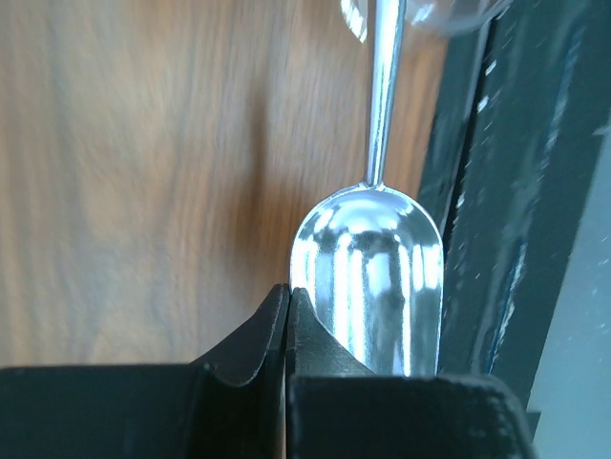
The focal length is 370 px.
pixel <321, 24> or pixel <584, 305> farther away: pixel <584, 305>
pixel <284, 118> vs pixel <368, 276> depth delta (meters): 0.07
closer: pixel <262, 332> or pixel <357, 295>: pixel <262, 332>
